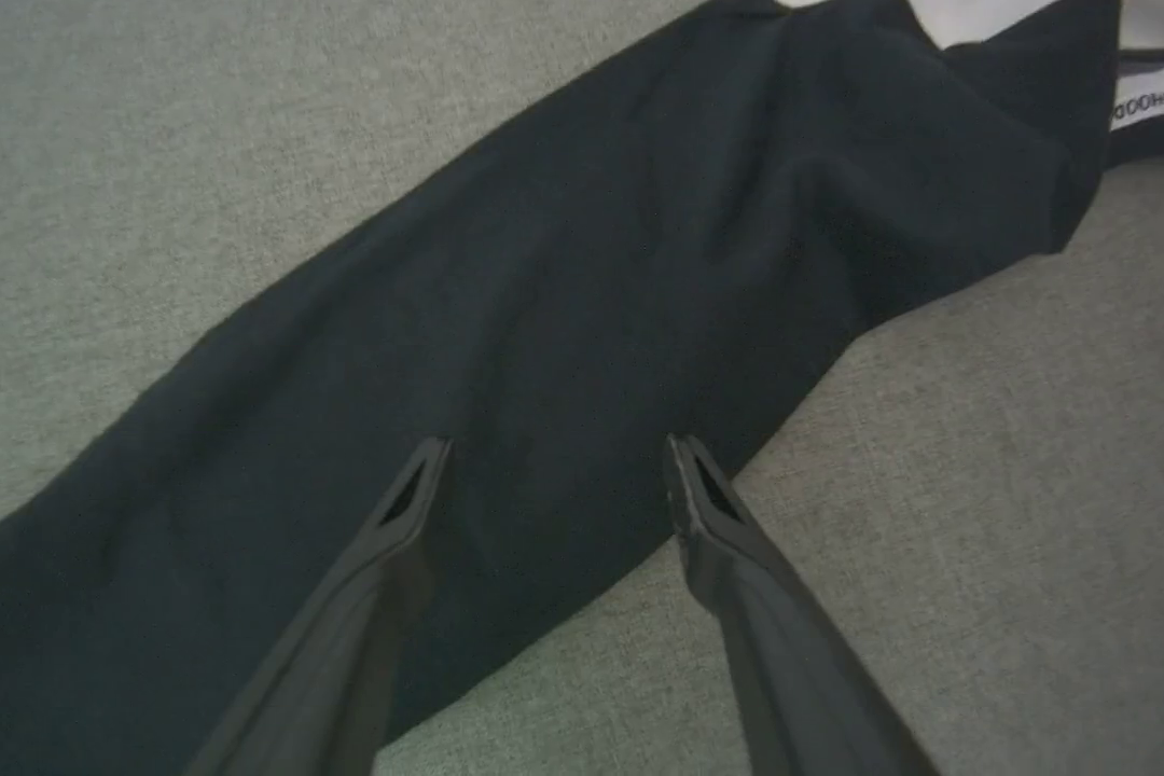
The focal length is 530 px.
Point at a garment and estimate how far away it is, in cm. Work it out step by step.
Location: (799, 165)
Opposite edges: (380, 214), (635, 564)
Size in the image = √((635 − 380)² + (564 − 214)²) = 433 px
Actual size ≈ 12.1 cm
Distance = focal length × actual size ÷ size in the image = 530 × 12.1 ÷ 433 = 14.8 cm
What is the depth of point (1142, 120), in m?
0.17
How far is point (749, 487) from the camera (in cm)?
14.4
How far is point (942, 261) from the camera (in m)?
0.15
